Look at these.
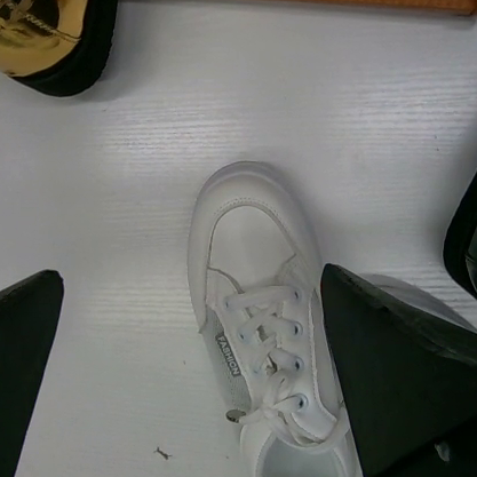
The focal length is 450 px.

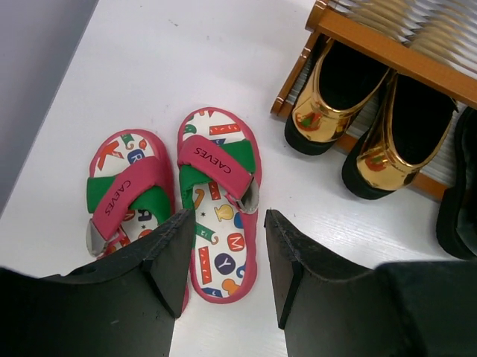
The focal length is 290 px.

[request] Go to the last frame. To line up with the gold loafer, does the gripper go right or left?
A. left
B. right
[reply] B.
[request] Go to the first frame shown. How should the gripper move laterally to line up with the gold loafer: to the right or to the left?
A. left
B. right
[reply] A.
